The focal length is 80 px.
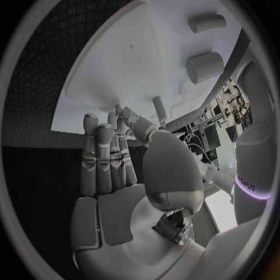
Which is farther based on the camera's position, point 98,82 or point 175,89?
point 175,89

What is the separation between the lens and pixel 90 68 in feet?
0.180

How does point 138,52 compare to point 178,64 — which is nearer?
point 138,52

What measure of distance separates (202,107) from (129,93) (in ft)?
1.443

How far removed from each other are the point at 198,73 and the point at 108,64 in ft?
0.374

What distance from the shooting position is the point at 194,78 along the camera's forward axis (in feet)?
0.273

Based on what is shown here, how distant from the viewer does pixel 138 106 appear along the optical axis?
147mm

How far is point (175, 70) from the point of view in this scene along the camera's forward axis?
99 mm

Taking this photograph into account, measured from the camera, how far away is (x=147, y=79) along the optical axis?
0.309 feet

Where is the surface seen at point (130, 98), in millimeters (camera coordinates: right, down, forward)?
(-12, -53, 120)

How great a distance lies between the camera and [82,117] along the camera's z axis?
0.123 m

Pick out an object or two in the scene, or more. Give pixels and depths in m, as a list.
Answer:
- small cylindrical peg [159,108]: 0.129 m

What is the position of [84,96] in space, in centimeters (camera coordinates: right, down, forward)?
(-6.7, -4.4, 7.9)

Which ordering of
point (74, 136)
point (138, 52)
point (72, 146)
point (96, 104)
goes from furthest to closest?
point (72, 146), point (74, 136), point (96, 104), point (138, 52)

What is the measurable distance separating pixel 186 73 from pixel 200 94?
0.133 metres

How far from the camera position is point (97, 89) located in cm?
7.9

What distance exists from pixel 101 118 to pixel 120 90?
7.4 centimetres

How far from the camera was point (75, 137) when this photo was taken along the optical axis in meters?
0.185
